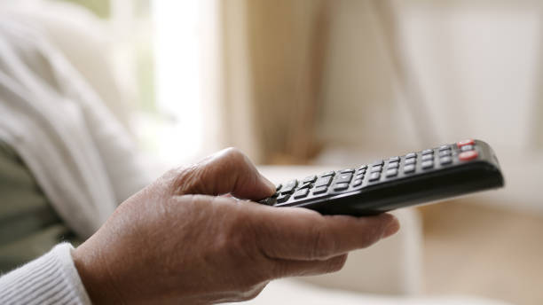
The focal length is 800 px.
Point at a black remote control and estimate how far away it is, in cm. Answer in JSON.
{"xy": [395, 182], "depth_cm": 41.5}
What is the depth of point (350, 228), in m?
0.411
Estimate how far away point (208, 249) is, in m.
0.413
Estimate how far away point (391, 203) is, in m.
0.416
